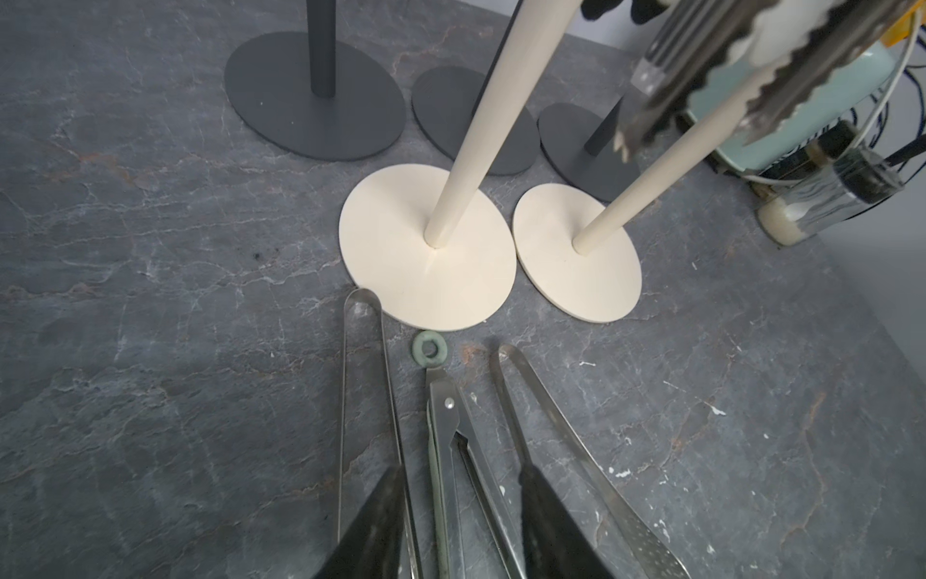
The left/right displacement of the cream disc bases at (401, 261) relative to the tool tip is 4.2 centimetres left.
